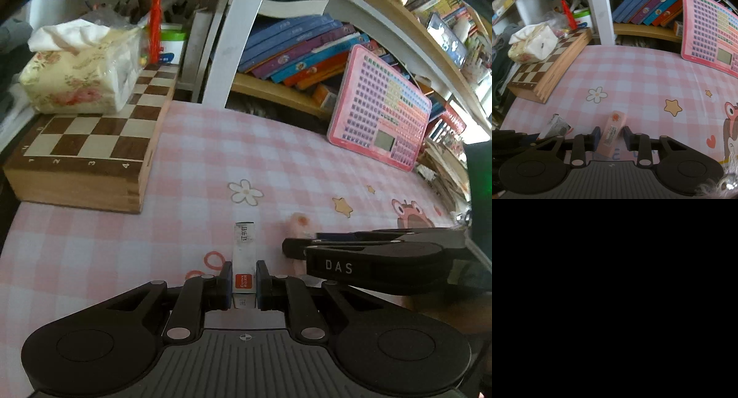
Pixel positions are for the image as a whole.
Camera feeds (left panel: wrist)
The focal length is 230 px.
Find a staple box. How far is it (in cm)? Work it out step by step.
Location: (243, 263)
Edge pixels: (232, 265), (255, 265)
Size in pixels = 255 − 232 = 23 px
Physical size ≈ 1.3 cm
Depth = focal length × physical size / size in pixels = 230 × 1.3 / 23 = 13.0 cm
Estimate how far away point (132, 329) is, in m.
0.06
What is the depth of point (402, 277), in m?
0.08
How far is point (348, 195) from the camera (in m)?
0.32
